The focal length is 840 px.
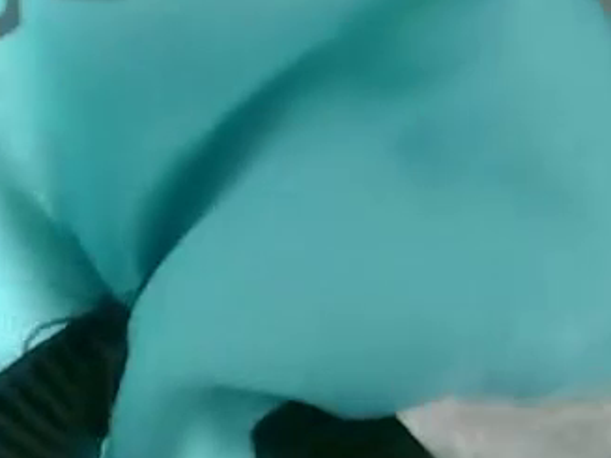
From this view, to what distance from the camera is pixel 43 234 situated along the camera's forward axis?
0.375ft

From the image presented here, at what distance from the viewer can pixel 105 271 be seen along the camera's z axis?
0.117 meters

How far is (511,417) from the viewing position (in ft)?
0.427

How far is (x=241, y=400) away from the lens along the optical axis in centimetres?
11.3

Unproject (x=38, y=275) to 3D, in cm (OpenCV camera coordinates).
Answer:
(-3.8, 0.7, 11.7)

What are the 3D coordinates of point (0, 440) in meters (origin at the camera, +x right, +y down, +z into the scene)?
(-0.035, 0.024, 0.096)

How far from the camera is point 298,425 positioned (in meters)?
0.110

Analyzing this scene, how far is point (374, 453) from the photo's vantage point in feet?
0.336

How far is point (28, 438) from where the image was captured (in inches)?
3.83

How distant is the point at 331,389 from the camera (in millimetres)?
111

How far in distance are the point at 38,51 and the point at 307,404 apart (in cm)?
5.7

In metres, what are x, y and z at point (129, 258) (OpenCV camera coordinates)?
(-0.024, 0.004, 0.115)

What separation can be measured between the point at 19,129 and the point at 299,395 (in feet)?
0.165

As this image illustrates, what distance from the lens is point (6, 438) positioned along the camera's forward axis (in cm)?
9.6
